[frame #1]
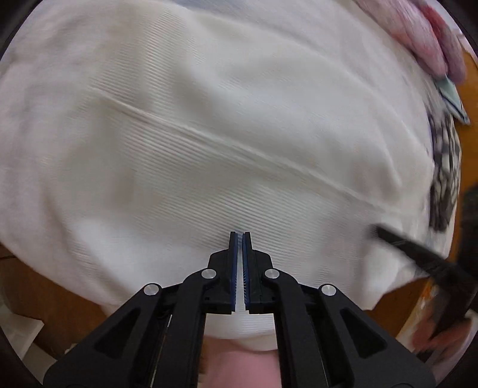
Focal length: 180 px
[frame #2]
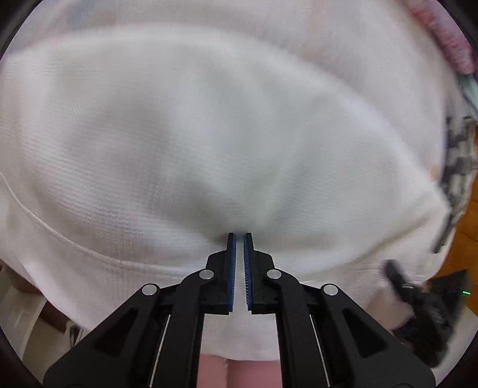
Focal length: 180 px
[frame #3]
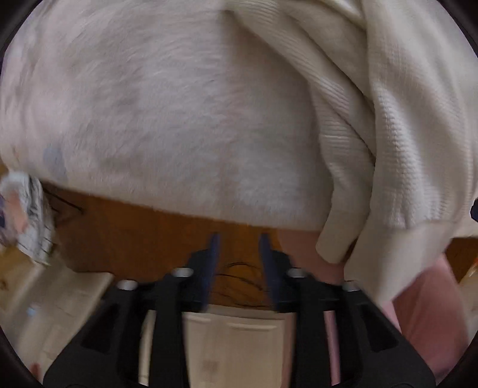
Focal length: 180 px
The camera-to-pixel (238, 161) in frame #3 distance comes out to 16.7 cm.
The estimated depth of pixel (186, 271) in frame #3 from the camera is 7.9 cm.
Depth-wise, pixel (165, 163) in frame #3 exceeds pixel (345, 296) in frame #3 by 11.1 cm.
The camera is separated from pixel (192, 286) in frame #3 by 7.4 cm.
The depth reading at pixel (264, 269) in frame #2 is 8.5 cm.
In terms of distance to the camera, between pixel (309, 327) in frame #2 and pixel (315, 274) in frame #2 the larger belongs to pixel (315, 274) in frame #2.
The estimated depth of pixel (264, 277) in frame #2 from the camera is 7.7 cm.
